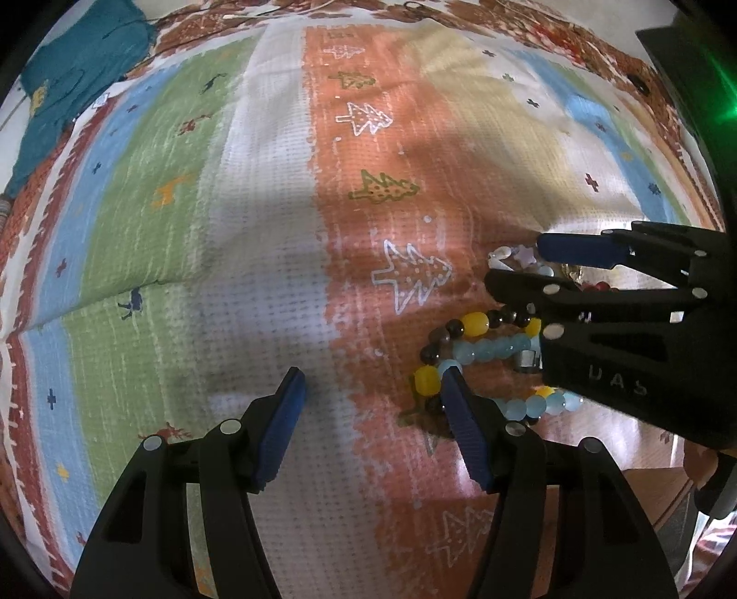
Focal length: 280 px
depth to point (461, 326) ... 13.2 centimetres.
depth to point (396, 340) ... 12.9 centimetres.
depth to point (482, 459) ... 6.7 centimetres.
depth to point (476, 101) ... 19.7 centimetres.
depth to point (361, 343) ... 12.6 centimetres.
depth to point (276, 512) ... 9.4 centimetres.
